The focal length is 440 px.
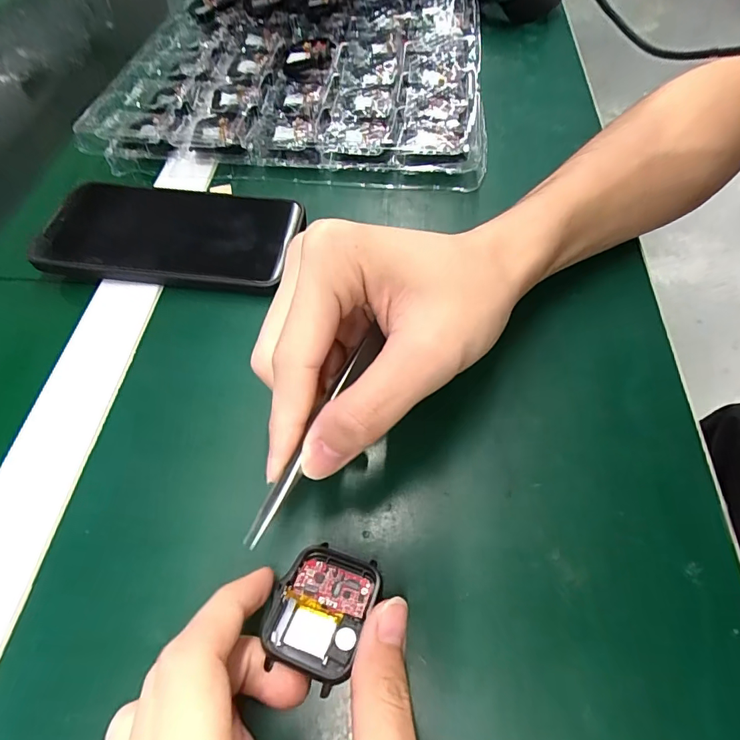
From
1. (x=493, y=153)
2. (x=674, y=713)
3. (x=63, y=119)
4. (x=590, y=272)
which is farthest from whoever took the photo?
(x=63, y=119)

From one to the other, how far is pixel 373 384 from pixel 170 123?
1.029ft

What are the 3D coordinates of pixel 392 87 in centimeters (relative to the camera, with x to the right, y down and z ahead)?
(1.8, -23.0, 35.9)

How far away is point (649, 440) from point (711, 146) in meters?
0.184

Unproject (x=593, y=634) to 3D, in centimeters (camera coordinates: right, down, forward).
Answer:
(8.7, 10.3, 17.2)

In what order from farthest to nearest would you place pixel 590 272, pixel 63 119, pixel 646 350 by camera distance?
pixel 63 119
pixel 590 272
pixel 646 350

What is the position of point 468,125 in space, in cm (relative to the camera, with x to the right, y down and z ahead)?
(6.8, -16.9, 30.7)

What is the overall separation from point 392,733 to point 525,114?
41.8cm

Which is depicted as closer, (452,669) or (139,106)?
(452,669)

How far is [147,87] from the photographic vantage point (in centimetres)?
37.2

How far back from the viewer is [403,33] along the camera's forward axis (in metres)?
0.400

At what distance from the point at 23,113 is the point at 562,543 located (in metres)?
0.960

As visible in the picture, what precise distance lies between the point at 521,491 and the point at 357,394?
0.100 m

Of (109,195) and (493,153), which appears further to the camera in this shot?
(493,153)

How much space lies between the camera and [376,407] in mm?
156

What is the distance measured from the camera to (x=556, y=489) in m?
0.204

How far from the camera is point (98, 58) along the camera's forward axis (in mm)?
786

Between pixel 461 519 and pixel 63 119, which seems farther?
pixel 63 119

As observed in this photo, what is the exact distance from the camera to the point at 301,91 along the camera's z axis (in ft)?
1.195

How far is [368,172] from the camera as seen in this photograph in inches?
12.67

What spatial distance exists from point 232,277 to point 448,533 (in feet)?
0.610

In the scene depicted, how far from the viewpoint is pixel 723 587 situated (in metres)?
0.183

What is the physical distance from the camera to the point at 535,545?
193mm
